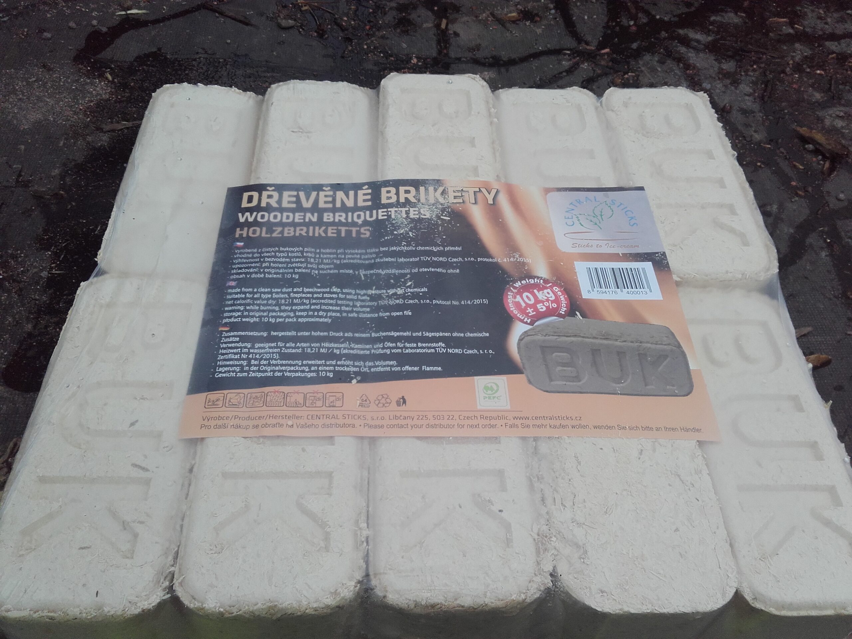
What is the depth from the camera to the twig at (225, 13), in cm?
65.0
